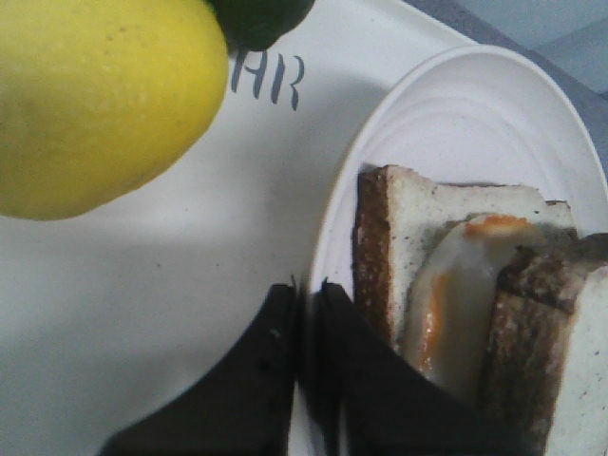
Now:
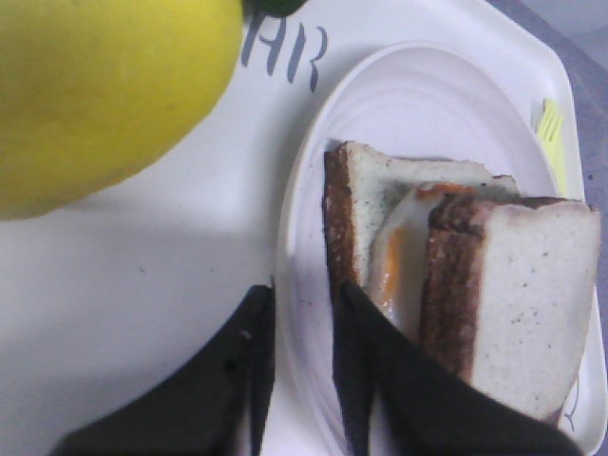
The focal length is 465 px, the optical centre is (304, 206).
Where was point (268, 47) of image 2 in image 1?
[253, 75]
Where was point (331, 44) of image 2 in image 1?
[308, 69]
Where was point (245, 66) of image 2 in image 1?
[234, 91]
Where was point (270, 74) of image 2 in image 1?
[256, 97]
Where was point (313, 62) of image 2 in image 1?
[293, 85]
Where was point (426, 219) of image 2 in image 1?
moved
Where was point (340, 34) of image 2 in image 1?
[317, 60]
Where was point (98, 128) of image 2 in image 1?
[126, 142]
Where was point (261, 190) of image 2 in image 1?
[255, 195]
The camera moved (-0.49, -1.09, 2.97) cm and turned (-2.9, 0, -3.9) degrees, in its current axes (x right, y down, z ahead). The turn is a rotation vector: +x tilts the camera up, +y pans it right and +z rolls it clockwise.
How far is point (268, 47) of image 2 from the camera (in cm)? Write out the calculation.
Match in image 1: (253, 75)
Lens distortion: small
Without the rotation = (253, 75) rotated by (2.9, 0, 3.9) degrees = (262, 46)
Shift in x = 262 − 268 = -6 px, too small to triangulate
Depth ≈ 18.7 cm
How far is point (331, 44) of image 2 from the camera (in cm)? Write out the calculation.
Match in image 1: (308, 69)
Lens distortion: small
Without the rotation = (308, 69) rotated by (2.9, 0, 3.9) degrees = (318, 44)
Shift in x = 318 − 331 = -13 px
Pixels from centre = 318 − 304 = 14 px
Depth = (focal length × move right − pixels from centre × move ahead) / shift = (465 × (-0.49) − 14 × 2.97) / (-13) = (-227.85 − 41.58) / (-13) = -269.43 / (-13) = 20.7 cm
